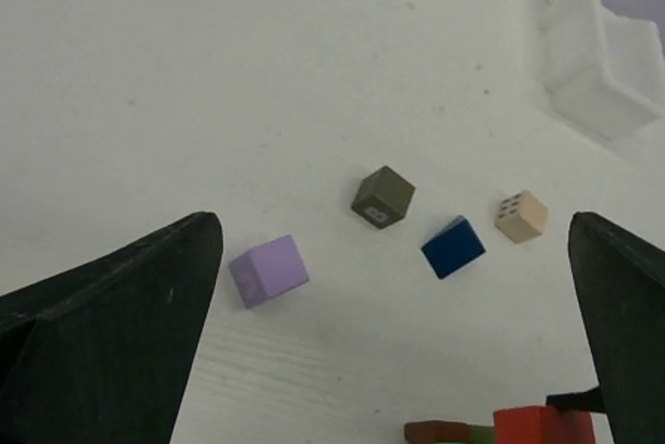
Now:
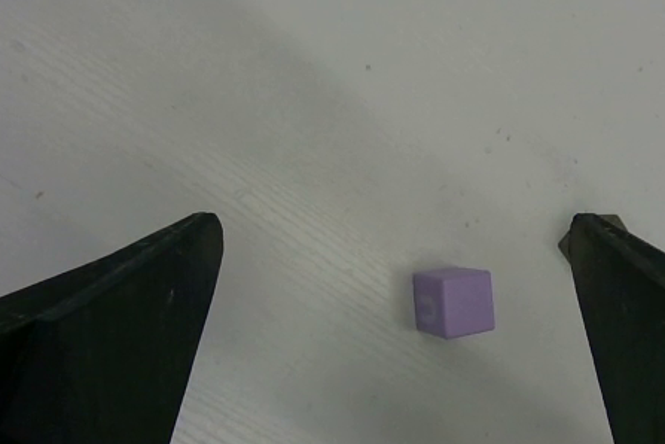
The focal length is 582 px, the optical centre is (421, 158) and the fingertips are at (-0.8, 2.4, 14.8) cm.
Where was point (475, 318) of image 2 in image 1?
[289, 276]
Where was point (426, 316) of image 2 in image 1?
[248, 291]
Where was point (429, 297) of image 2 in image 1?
[245, 274]
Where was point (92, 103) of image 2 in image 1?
out of view
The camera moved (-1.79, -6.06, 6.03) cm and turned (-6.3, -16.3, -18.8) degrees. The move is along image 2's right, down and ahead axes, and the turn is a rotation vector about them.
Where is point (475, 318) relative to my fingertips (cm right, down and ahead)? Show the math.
Same point in image 1: (289, 276)
Lens distortion: small
With the camera's turn undone = (289, 276) rotated by (6.3, 16.3, 18.8) degrees = (435, 189)
Shift in y = 189 - 318 = -129 px
Pixels from centre = 189 - 158 = 31 px
Depth = (focal length * move down - pixels from centre * move ahead) / shift = (582 * (-6.06) - 31 * 6.03) / (-129) = (-3526.92 - 186.93) / (-129) = -3713.85 / (-129) = 28.8 cm
Right of the camera = (x - centre x) * depth / focal length = (475 - 421) * 28.8 / 582 = 2.7 cm
Down from the camera = (y - centre y) * depth / focal length = (318 - 158) * 28.8 / 582 = 7.9 cm
Offset = (right, down, depth) - fingertips = (2.7, 7.9, 28.8) - (-0.8, 2.4, 14.8) = (3.5, 5.5, 14.0) cm
Between the fingers? no
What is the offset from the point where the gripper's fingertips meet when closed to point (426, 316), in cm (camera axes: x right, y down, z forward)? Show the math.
Same point in image 1: (248, 291)
Lens distortion: small
With the camera's turn undone = (248, 291) rotated by (6.3, 16.3, 18.8) degrees = (396, 188)
Shift in y = 188 - 316 = -128 px
Pixels from centre = 188 - 158 = 30 px
Depth = (focal length * move down - pixels from centre * move ahead) / shift = (582 * (-6.06) - 30 * 6.03) / (-128) = (-3526.92 - 180.9) / (-128) = -3707.82 / (-128) = 29.0 cm
Right of the camera = (x - centre x) * depth / focal length = (426 - 421) * 29.0 / 582 = 0.2 cm
Down from the camera = (y - centre y) * depth / focal length = (316 - 158) * 29.0 / 582 = 7.9 cm
Offset = (right, down, depth) - fingertips = (0.2, 7.9, 29.0) - (-0.8, 2.4, 14.8) = (1.0, 5.5, 14.2) cm
Between the fingers? no
